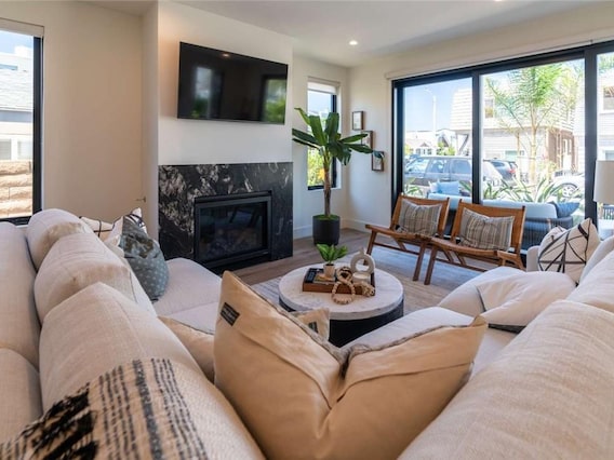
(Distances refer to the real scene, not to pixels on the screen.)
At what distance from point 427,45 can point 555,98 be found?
1724 millimetres

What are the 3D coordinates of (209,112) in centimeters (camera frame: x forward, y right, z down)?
(380, -96, -116)

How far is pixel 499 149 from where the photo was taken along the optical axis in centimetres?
450

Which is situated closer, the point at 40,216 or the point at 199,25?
the point at 40,216

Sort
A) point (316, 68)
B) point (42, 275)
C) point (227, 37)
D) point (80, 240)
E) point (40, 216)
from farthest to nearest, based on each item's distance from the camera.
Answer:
point (316, 68) → point (227, 37) → point (40, 216) → point (80, 240) → point (42, 275)

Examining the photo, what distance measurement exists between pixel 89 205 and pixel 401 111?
4230 mm

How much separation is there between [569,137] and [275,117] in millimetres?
3164

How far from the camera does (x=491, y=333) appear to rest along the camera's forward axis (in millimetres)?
1586

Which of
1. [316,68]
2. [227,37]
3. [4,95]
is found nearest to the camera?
[4,95]

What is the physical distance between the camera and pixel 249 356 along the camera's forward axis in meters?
0.70

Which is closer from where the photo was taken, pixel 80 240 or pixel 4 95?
pixel 80 240

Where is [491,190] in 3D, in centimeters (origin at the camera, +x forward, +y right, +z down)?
(466, 230, -49)

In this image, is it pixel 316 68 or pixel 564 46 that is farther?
pixel 316 68

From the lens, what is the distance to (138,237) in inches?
83.8

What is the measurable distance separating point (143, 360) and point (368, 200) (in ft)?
18.5

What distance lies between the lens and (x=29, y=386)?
31.2 inches

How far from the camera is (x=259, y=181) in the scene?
431 centimetres

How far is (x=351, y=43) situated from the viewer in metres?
4.76

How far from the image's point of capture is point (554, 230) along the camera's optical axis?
2345mm

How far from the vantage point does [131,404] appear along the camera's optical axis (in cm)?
51

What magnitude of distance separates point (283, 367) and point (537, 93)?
4653 millimetres

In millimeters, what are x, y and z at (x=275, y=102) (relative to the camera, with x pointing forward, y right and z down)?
(4304, -355, -1443)

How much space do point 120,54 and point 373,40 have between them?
284 centimetres
